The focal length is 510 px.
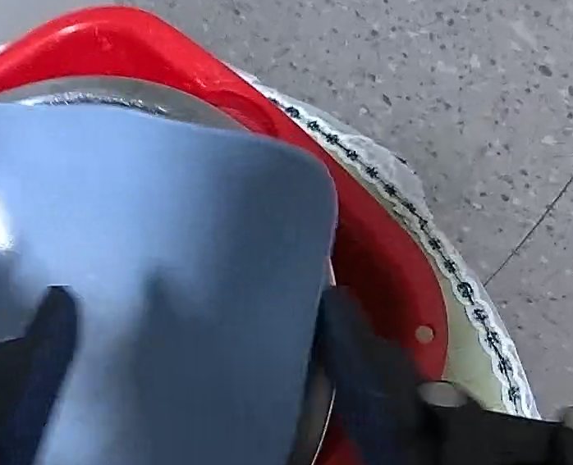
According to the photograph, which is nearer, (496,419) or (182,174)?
(496,419)

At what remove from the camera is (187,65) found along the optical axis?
180 millimetres

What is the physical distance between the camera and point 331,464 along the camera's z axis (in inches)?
4.78

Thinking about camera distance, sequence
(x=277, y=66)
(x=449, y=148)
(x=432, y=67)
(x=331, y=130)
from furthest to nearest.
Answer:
(x=277, y=66), (x=449, y=148), (x=432, y=67), (x=331, y=130)

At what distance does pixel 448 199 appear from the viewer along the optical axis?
52.3 cm

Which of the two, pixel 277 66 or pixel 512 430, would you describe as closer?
pixel 512 430

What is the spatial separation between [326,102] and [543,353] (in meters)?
0.44

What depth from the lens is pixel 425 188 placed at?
535 mm

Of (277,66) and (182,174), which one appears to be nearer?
(182,174)

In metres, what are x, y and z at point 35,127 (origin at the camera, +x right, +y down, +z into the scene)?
(-0.089, -0.036, 0.163)

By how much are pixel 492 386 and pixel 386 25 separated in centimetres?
31.5

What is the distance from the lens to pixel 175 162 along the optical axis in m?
0.16

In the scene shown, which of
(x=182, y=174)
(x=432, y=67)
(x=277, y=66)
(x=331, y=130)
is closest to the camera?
(x=182, y=174)

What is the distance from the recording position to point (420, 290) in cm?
13.8

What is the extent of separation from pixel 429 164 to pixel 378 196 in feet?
0.94

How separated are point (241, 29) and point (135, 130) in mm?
415

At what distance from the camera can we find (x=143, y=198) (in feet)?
0.51

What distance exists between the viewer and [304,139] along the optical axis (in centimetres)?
16.2

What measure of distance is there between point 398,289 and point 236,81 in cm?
9.0

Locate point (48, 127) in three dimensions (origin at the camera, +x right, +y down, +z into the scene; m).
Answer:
(-0.084, -0.036, 0.163)

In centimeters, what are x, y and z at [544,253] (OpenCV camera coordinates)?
(27.0, 2.9, 48.0)

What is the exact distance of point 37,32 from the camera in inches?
7.64

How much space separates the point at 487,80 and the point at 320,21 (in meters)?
0.17
